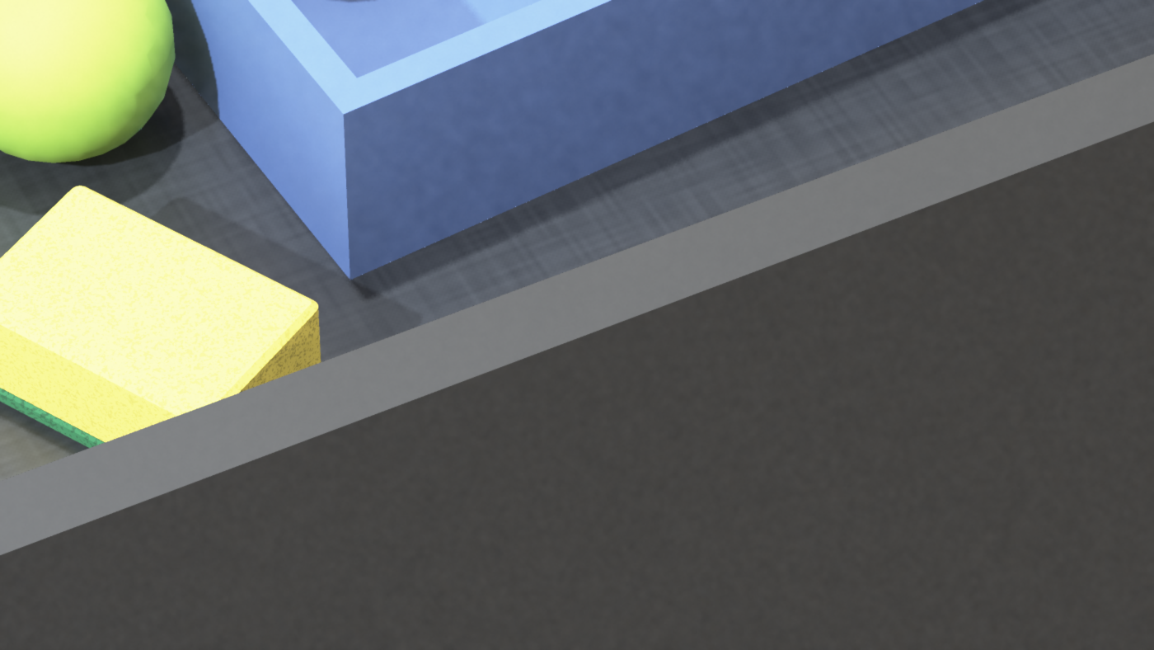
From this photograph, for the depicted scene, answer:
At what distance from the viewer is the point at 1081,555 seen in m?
1.23

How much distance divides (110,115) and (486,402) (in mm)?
446

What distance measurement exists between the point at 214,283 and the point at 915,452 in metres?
0.33

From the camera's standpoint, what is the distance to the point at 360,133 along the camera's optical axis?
143.4 cm

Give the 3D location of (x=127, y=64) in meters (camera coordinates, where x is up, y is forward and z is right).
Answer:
(0.083, 1.472, -0.144)

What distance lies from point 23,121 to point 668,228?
0.21 metres

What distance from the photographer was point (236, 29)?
58.20 inches

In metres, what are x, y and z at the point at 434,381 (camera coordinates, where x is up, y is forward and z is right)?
(-0.013, 1.049, -0.033)

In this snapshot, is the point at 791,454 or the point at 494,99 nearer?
the point at 791,454

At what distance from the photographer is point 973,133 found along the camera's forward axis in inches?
43.49

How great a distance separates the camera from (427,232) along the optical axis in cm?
148.4

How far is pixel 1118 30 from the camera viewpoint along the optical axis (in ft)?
5.12

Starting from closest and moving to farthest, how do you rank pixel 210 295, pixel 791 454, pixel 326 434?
1. pixel 326 434
2. pixel 791 454
3. pixel 210 295

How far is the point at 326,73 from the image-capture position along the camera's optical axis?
4.710 ft

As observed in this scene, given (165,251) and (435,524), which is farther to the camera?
(165,251)

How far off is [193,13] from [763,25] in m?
0.19

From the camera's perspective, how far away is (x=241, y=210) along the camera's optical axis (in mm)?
1499

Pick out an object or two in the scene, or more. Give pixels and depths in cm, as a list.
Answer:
- sponge (136, 322): 140.9 cm
